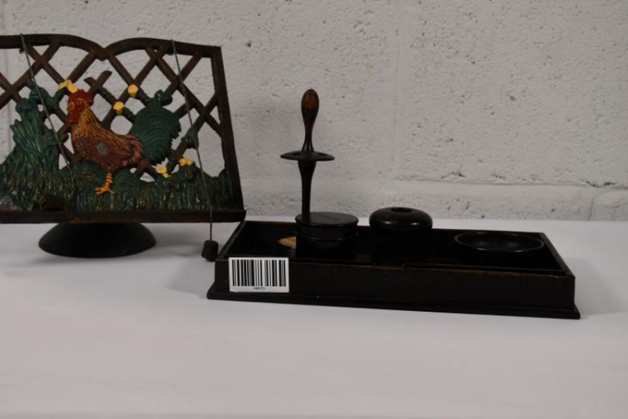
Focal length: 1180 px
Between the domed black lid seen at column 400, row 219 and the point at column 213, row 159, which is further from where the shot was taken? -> point at column 213, row 159
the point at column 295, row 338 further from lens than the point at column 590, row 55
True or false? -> false
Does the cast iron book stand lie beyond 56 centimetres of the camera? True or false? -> true
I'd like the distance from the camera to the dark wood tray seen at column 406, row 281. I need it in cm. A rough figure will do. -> 112
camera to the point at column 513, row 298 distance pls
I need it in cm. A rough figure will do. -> 111
